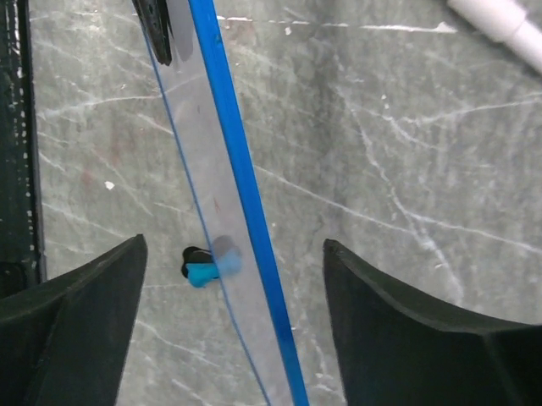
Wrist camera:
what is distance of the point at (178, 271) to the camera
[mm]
~409 mm
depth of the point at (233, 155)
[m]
~0.101 m
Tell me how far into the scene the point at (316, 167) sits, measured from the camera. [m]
~0.404 m
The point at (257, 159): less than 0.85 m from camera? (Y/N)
Y
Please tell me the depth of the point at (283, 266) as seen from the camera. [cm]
~42.2 cm
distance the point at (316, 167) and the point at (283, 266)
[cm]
~11.9 cm
